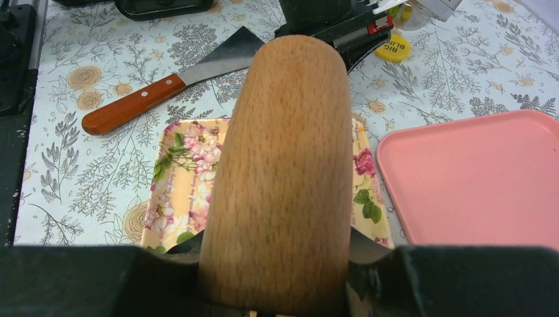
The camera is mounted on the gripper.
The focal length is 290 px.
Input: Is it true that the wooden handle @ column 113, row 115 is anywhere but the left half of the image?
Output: no
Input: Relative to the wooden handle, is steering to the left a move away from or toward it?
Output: toward
